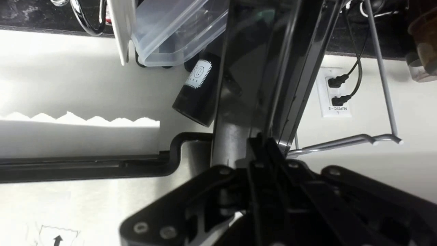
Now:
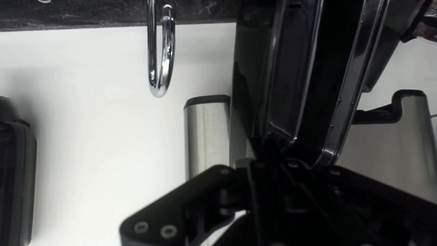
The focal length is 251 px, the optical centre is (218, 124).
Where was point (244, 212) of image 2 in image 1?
moved
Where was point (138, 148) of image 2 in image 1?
out of view
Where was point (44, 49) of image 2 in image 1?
out of view
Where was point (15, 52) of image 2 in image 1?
out of view
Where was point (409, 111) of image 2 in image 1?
[187, 156]
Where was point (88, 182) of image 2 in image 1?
out of view
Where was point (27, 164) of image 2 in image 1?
out of view
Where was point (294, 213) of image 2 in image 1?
on the gripper
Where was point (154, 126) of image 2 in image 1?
out of view
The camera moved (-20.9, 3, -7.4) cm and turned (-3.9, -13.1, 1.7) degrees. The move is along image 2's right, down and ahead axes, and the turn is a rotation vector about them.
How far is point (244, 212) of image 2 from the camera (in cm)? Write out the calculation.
Match in image 1: it moved, so can't triangulate
Depth by eye ≈ 12.7 cm
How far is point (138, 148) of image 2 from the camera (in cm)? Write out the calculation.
Match in image 1: out of view, so can't triangulate
Depth by eye ≈ 53.8 cm
